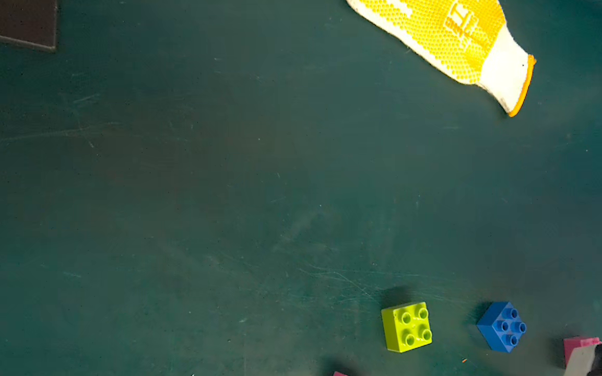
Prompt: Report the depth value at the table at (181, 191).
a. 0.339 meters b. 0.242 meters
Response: b. 0.242 meters

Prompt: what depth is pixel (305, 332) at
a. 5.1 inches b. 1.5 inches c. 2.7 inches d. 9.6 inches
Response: d. 9.6 inches

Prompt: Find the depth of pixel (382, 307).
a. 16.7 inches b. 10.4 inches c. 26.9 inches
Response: b. 10.4 inches

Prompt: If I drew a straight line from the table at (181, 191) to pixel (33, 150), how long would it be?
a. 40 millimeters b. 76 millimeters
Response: b. 76 millimeters

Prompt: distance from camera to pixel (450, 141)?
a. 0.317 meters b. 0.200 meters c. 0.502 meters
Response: a. 0.317 meters

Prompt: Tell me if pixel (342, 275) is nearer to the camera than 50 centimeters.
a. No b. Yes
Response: b. Yes

